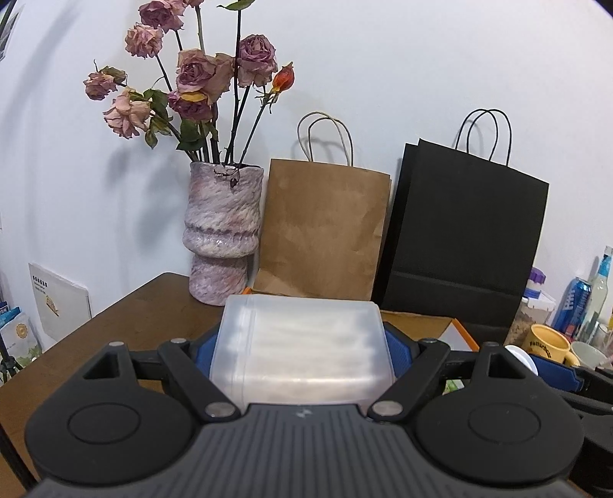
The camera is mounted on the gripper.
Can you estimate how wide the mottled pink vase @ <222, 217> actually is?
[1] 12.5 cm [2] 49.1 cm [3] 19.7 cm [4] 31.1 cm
[1]
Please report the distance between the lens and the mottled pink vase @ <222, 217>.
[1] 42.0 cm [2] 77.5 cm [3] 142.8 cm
[1]
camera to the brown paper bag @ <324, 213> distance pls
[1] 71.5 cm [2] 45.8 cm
[2]
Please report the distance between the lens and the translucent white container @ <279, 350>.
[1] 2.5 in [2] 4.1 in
[2]
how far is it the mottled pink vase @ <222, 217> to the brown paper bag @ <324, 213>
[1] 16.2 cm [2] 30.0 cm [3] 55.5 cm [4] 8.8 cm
[1]
